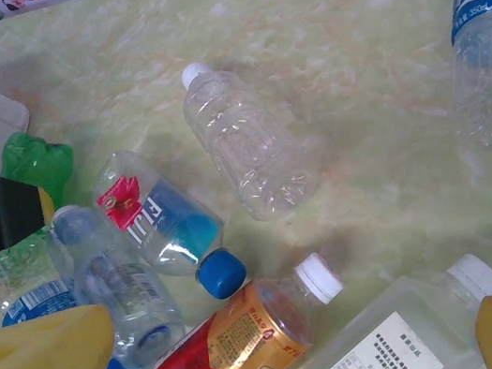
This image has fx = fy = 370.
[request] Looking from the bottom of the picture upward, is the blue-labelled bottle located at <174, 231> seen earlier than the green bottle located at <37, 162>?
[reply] yes
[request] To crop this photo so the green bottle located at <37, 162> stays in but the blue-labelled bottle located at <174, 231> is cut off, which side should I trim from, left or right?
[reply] right
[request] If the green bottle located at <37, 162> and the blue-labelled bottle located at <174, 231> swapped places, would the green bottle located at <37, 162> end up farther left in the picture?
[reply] no
